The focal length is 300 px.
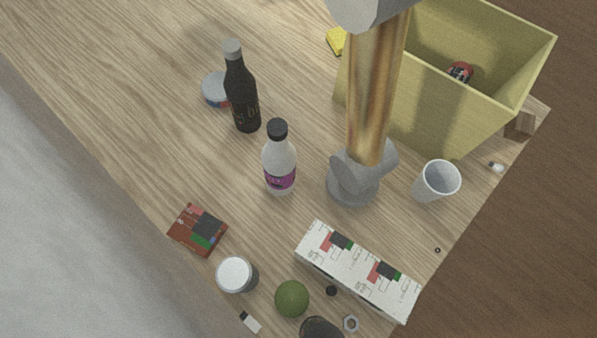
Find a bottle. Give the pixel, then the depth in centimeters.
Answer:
(279, 158), 47.3 centimeters

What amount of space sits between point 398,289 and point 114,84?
0.75 meters

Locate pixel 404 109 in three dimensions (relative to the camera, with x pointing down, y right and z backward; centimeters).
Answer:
(-11.6, 20.7, -59.1)

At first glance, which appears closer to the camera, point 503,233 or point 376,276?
point 376,276

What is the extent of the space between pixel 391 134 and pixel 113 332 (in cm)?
59.4

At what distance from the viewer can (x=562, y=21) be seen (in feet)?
6.25

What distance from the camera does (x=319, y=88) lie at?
0.73 m

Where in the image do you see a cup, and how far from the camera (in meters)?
(437,179), 0.615 meters

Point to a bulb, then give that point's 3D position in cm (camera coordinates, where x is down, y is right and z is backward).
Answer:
(495, 166), at (-0.5, 42.3, -64.8)

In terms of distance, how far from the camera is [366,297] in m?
0.49

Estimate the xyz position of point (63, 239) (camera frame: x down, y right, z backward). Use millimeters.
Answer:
(88, -293, -377)

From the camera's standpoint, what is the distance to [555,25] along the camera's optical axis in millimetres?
1889

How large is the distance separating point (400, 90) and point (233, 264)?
41.8cm

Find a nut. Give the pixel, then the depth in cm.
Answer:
(354,327), 52.9 cm

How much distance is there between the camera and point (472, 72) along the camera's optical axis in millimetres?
606

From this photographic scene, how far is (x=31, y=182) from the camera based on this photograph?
438 mm

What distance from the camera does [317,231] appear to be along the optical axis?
0.53 metres

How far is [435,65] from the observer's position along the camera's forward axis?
2.307 feet

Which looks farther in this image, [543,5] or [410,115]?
[543,5]

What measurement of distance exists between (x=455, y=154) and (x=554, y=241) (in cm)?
120.4

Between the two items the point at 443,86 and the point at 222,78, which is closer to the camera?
the point at 443,86
